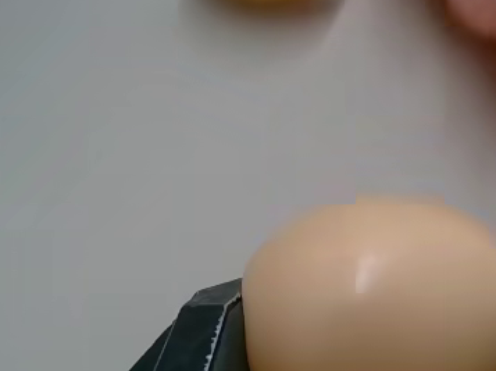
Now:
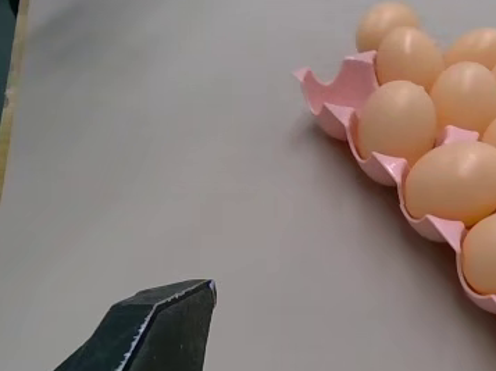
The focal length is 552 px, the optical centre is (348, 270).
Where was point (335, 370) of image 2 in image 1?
hidden
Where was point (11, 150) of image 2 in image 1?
out of view
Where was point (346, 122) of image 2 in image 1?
out of view
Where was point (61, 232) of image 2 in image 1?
out of view
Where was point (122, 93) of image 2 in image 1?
out of view
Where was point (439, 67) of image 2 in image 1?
out of view
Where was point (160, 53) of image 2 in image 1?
out of view
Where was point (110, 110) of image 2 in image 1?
out of view
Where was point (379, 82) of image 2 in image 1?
out of view
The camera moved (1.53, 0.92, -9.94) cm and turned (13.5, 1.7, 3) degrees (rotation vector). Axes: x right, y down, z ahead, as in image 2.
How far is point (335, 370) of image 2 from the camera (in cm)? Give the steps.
Match in image 1: hidden, so can't triangulate
Depth by eye ≈ 22.1 cm
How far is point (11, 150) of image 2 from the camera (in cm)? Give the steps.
Match in image 1: out of view, so can't triangulate
Depth by eye ≈ 27.2 cm
